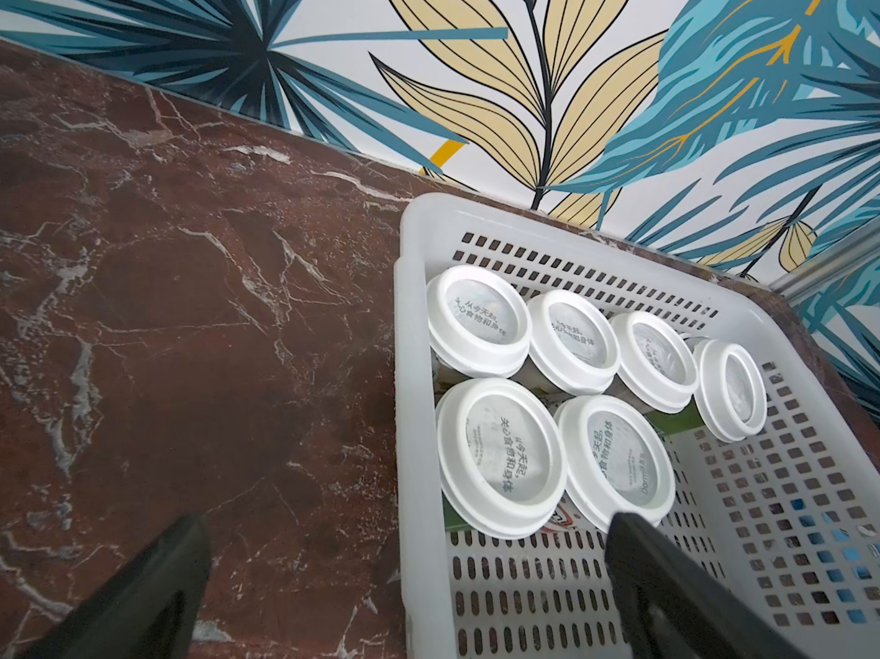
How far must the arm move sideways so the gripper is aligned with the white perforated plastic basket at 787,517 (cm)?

Right: 28 centimetres

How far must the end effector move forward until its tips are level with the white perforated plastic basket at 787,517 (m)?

0.14 metres

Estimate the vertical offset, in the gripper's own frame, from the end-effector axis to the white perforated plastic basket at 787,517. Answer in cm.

Down: 19 centimetres

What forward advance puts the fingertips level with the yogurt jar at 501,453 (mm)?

92 millimetres

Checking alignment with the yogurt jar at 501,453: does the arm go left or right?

Right

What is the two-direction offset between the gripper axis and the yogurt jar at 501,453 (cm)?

Right: 5 centimetres, down: 7 centimetres

